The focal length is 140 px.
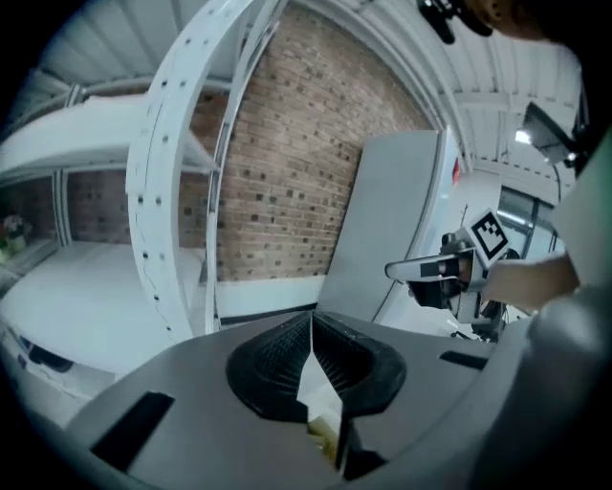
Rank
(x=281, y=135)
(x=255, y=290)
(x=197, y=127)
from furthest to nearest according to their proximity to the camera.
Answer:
(x=255, y=290) > (x=281, y=135) > (x=197, y=127)

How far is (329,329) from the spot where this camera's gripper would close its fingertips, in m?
0.029

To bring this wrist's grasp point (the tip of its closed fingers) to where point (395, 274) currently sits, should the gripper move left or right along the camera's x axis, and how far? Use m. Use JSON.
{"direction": "right", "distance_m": 0.126}

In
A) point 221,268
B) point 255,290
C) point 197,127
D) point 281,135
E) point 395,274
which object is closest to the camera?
point 395,274

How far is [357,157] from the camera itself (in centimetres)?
96.2

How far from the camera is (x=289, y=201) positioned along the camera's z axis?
853 millimetres

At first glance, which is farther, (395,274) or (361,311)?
(361,311)

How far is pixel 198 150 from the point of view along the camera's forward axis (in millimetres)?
174

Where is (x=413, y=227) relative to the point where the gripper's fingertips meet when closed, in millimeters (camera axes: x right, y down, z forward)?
(507, -128, 500)

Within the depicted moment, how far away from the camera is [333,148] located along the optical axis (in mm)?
851

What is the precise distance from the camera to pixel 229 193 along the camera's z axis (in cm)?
67.5

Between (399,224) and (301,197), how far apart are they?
1.919 feet

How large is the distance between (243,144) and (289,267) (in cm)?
82.5

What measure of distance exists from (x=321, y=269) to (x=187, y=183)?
109.8 centimetres

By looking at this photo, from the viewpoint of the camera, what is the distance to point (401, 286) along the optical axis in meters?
0.666

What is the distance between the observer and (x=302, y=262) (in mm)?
1087

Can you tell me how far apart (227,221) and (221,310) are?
60.3 cm

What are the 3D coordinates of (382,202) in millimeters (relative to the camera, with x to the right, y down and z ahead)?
(427, -232, 763)

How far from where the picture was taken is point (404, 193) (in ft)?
2.113

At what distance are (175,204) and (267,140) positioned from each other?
74.4 centimetres

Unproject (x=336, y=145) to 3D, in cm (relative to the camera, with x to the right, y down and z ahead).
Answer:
(18.9, -64.8, 85.2)

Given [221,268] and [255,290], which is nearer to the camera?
[221,268]

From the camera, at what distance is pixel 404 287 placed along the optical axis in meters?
0.725

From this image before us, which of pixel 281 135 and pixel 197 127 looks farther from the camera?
pixel 281 135

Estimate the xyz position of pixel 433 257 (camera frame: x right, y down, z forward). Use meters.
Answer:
(0.176, 0.022, 0.164)

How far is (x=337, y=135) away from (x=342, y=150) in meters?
0.112

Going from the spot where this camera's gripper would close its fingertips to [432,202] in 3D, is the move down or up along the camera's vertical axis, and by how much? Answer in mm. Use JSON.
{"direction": "up", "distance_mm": 239}
